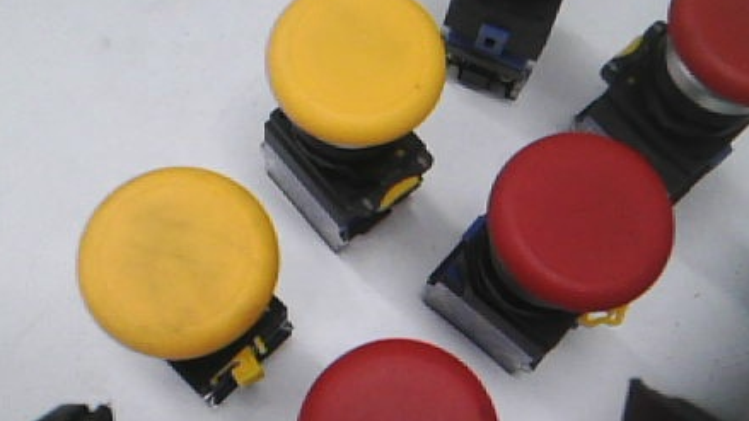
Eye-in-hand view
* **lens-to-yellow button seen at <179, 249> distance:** 6.3 inches
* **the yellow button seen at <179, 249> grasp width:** 1.5 inches
